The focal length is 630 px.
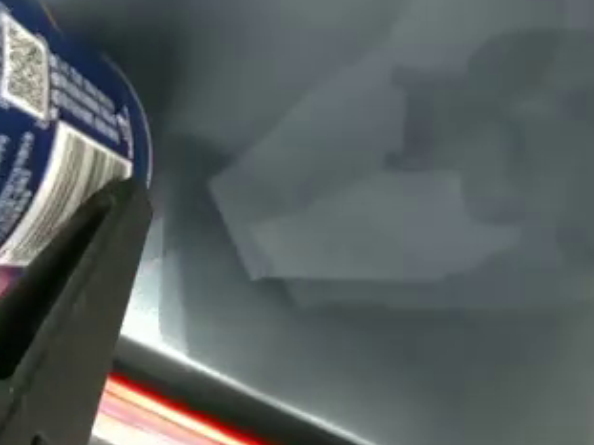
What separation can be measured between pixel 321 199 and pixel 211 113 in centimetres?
3.5

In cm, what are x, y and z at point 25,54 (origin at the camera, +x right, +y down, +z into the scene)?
(-3.8, -2.4, 9.3)

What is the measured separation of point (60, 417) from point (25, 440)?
0.035 ft

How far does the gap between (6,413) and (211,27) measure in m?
0.110

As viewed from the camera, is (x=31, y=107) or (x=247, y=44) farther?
(x=247, y=44)

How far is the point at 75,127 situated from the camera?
0.105 meters

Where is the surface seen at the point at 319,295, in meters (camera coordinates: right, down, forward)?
(0.006, 0.017, 0.148)

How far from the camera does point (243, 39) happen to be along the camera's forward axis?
15.9cm

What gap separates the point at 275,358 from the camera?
0.480ft

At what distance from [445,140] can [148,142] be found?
0.071m

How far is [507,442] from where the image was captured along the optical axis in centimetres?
14.1

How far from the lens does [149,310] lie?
0.493 ft

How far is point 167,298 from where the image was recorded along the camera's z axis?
5.91 inches

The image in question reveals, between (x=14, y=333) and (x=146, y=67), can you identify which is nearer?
(x=14, y=333)

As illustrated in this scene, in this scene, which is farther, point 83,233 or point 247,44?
point 247,44

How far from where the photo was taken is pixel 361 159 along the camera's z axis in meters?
0.153

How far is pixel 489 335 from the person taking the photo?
5.71 inches

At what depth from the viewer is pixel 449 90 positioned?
0.154 metres

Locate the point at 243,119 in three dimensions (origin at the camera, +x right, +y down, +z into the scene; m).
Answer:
(-0.012, -0.025, 0.156)

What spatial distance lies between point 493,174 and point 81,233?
95 mm

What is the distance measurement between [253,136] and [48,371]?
82mm
